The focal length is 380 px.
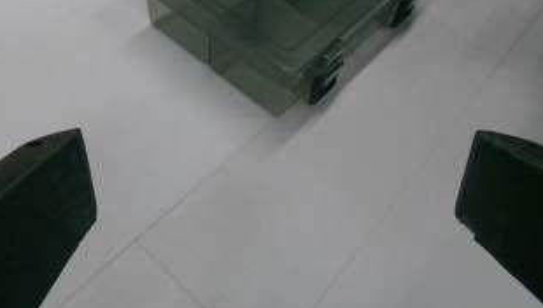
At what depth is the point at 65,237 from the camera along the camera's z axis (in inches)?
3.08

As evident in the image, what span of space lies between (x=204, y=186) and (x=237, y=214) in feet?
0.086

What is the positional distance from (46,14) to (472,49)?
1.108 feet

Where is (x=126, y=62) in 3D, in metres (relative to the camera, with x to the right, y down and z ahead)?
(-0.102, -0.064, 0.263)

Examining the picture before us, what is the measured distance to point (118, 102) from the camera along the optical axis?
24.4 cm

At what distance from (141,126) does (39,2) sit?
0.464 feet

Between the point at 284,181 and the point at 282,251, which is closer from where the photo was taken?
the point at 282,251

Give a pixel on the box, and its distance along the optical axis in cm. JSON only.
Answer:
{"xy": [274, 28], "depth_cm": 23.7}

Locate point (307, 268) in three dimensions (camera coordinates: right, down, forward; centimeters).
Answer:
(1.9, 6.3, 20.5)

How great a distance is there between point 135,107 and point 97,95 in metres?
0.027

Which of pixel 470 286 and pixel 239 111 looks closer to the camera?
pixel 470 286

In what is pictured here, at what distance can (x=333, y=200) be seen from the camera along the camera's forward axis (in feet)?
0.756

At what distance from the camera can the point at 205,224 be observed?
8.20 inches

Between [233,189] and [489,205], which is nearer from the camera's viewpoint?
[489,205]

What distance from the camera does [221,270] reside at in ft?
0.643

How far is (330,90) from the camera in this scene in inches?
10.62

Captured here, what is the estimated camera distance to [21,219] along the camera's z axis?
65 mm

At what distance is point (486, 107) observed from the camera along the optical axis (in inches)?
11.63
